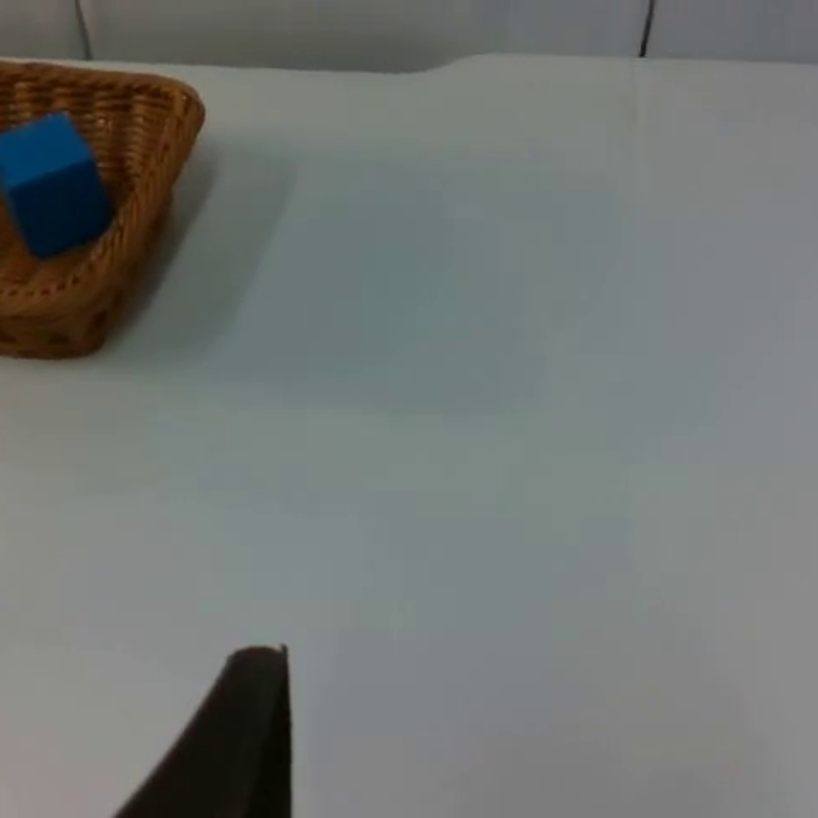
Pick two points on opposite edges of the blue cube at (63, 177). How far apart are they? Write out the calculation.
True span ≈ 5.1 cm
Edges: (7, 203), (95, 164)
Span in the image = √((95 - 7)² + (203 - 164)²) = 96 px
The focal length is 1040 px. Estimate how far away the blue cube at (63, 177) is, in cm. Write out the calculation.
Distance = focal length × true span / span in the image = 1040 × 5.1 / 96 = 55.2 cm
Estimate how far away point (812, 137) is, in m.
0.649
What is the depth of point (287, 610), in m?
0.448
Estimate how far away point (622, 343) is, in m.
0.542
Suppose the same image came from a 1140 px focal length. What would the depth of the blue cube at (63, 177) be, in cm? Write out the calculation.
Distance = focal length × true span / span in the image = 1140 × 5.1 / 96 = 60.6 cm
